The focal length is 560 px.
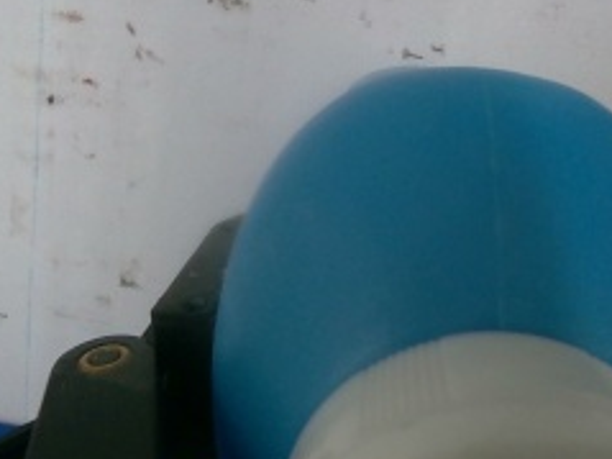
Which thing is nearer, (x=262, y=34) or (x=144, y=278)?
(x=262, y=34)

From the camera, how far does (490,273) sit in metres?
0.07

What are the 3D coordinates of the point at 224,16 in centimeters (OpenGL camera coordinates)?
(-2.9, 7.7, -20.3)

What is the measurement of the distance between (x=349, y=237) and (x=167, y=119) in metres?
0.16

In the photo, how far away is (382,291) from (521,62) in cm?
15.9

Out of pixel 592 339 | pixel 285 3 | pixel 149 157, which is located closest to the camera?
pixel 592 339

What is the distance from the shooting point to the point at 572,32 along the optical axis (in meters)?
0.19

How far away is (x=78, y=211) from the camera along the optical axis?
0.23 m

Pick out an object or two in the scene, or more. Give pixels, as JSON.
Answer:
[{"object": "ribbed white cap", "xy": [510, 434]}]

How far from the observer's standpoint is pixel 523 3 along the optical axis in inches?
7.40

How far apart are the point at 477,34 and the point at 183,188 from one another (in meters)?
0.12

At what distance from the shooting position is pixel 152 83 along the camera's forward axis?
0.21 meters

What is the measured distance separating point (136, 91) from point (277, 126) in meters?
0.06

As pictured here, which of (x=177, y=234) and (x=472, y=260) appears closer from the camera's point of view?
(x=472, y=260)

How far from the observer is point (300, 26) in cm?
20.0

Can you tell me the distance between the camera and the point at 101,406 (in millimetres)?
67

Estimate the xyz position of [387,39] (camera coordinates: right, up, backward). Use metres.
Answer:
(0.030, 0.069, -0.197)

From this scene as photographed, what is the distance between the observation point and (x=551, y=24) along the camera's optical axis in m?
0.19
